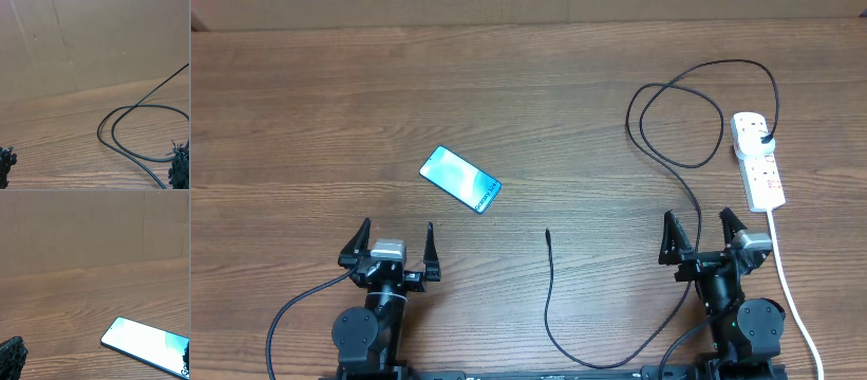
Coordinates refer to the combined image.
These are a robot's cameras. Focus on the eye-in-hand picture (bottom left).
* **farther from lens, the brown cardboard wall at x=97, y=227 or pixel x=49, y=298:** The brown cardboard wall at x=97, y=227
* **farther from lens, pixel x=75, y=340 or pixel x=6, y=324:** Pixel x=6, y=324
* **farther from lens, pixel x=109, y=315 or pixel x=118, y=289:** Pixel x=118, y=289
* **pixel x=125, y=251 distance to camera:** 60.8 centimetres
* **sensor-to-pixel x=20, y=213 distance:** 55.3 centimetres
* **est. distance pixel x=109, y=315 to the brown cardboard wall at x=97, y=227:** 32.5 centimetres
